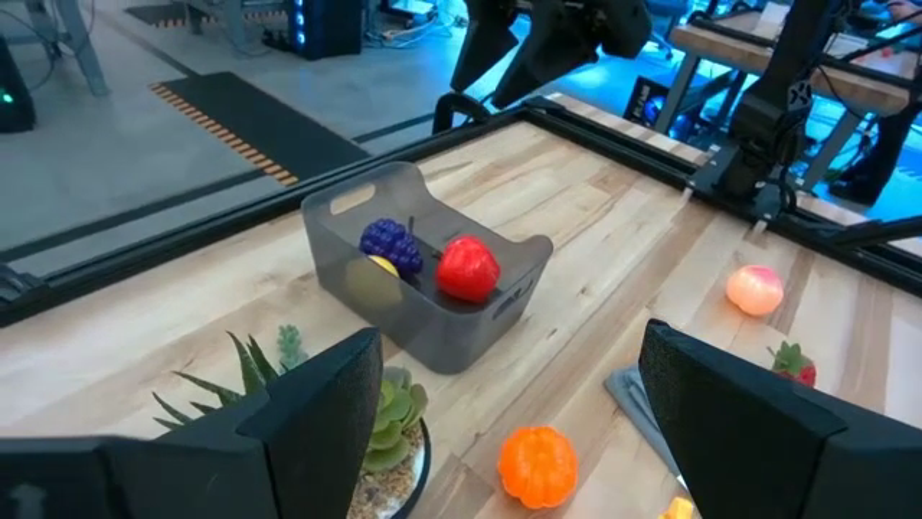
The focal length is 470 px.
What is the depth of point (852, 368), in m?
0.461
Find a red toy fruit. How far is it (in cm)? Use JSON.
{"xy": [468, 267], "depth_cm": 42.1}
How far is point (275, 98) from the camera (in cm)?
297.8
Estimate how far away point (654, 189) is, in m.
0.697
